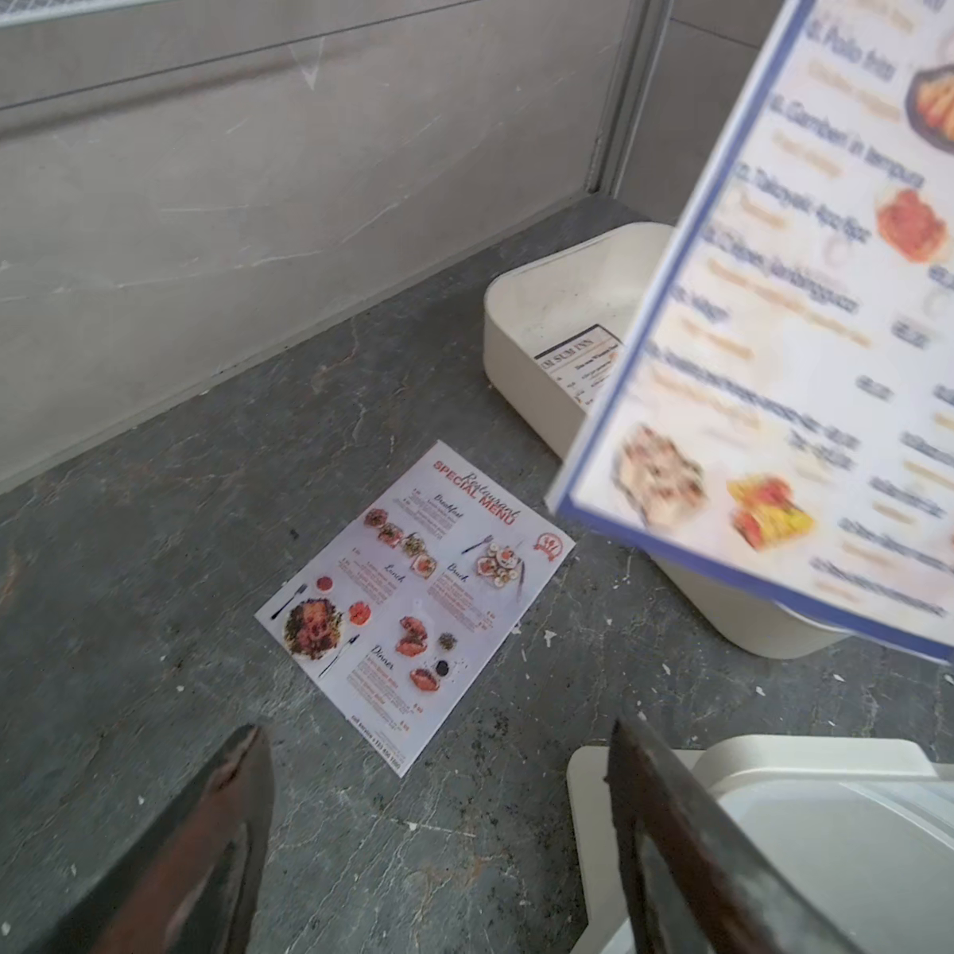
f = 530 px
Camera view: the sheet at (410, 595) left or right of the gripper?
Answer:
From what I can see, left.
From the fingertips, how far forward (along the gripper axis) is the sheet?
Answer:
The sheet is 23.9 centimeters ahead.
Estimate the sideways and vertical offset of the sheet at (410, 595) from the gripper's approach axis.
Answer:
It's 2.0 centimeters left and 17.0 centimeters down.
